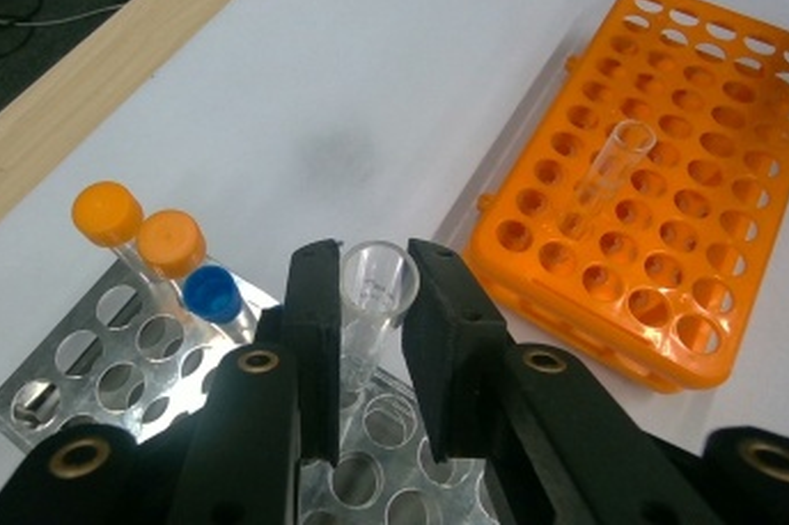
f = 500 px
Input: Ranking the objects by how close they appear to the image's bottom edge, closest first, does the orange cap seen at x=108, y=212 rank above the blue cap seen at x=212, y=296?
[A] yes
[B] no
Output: B
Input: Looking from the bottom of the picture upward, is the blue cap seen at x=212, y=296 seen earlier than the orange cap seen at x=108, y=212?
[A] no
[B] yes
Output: B
